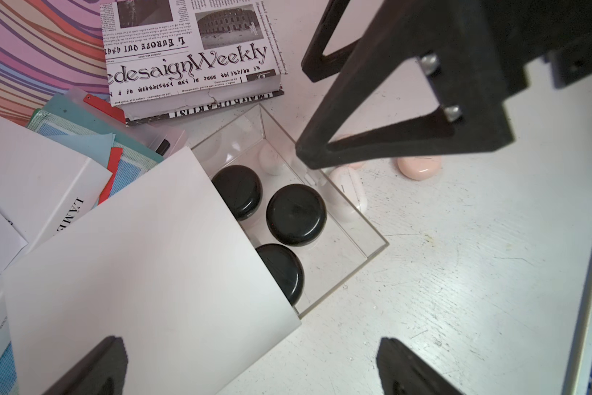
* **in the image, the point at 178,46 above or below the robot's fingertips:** Above
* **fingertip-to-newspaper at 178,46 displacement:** Left by 125 millimetres / up by 132 millimetres / forward by 366 millimetres
